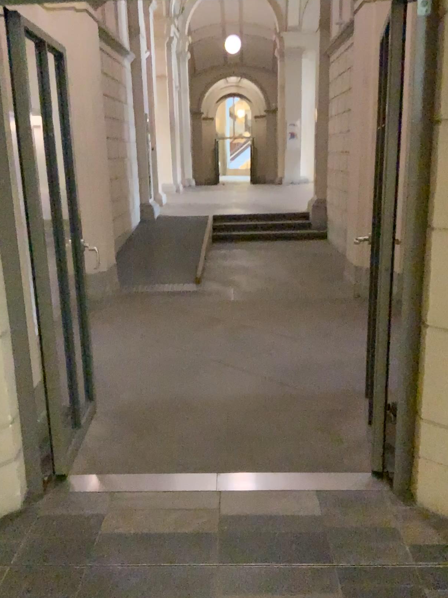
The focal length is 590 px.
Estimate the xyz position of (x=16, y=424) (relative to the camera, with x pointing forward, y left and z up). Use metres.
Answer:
(2.61, 0.92, -0.56)

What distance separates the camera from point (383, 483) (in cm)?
279

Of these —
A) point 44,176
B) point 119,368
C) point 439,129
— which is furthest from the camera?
point 119,368

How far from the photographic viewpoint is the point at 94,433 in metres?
3.40

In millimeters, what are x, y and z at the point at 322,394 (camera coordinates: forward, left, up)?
(3852, -638, -615)

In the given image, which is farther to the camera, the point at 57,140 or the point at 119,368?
the point at 119,368

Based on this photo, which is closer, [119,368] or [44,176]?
[44,176]

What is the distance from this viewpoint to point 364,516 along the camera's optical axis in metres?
2.56

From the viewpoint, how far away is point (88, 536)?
2.47 metres

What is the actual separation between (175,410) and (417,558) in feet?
5.78

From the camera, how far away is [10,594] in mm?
2141

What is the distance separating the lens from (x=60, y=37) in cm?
484

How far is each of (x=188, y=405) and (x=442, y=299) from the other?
6.21 feet

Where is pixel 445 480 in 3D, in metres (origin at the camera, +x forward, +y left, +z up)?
(2.52, -0.93, -0.77)

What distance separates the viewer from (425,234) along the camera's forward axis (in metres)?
2.42

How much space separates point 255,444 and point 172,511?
2.39ft

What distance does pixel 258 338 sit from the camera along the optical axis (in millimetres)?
4912

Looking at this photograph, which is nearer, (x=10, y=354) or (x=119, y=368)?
(x=10, y=354)

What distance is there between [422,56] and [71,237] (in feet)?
6.29

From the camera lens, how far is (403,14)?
2.33m

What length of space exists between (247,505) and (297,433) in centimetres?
76

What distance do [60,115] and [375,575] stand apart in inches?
98.9

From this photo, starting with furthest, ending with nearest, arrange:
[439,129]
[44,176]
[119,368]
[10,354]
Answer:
[119,368], [44,176], [10,354], [439,129]
